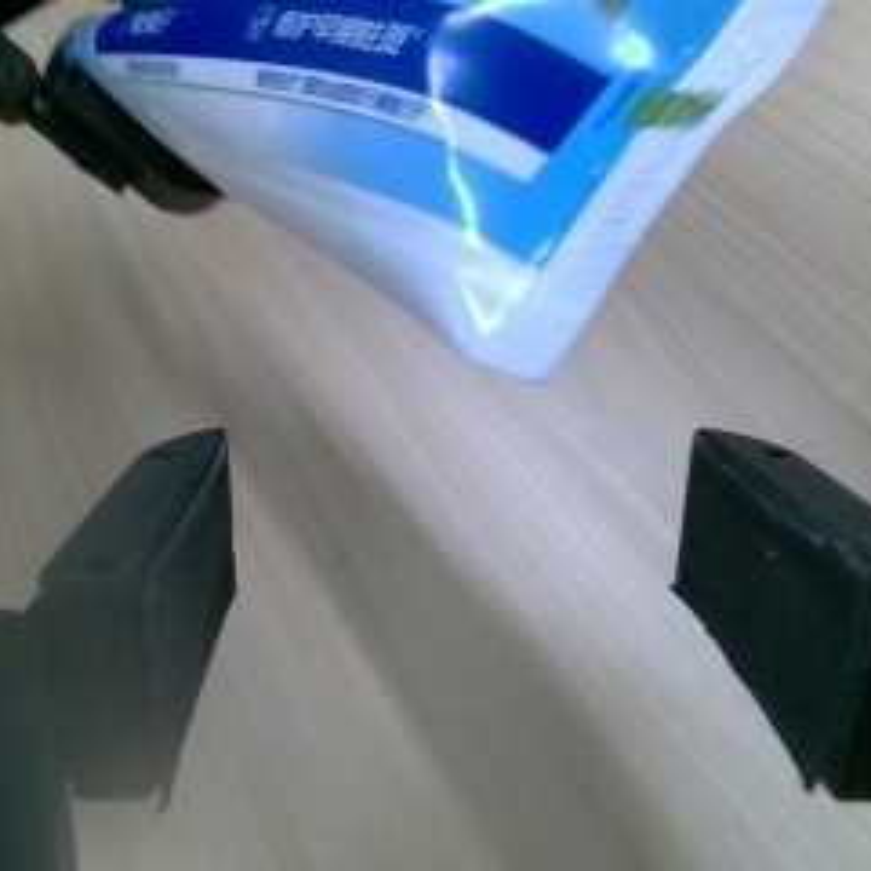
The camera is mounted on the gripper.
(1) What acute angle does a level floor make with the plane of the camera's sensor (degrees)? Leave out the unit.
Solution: 32
